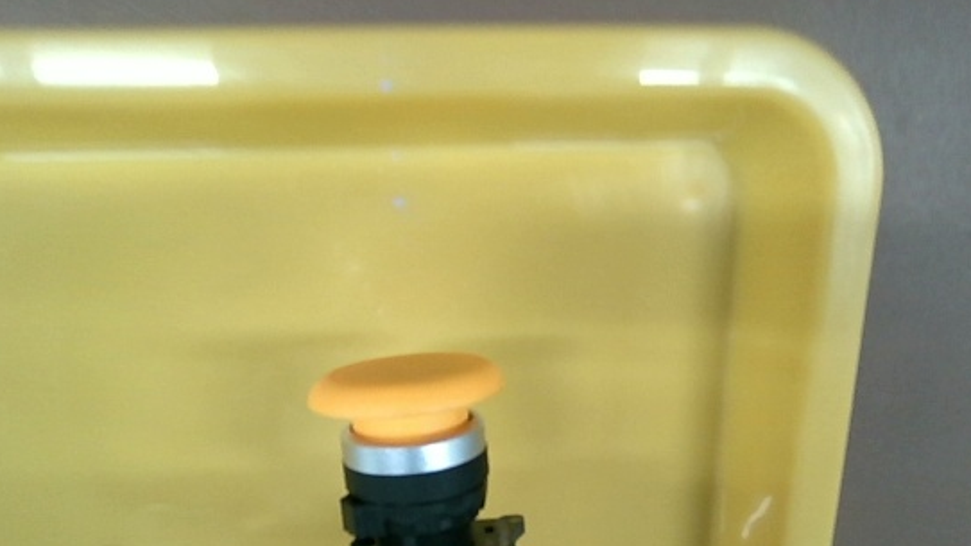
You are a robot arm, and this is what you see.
What is the maximum extent of the orange-yellow cap, in inches? Answer: 1.5 inches
Compute the depth of the yellow tray in camera coordinates. Give it in inches. Answer: 7.4 inches
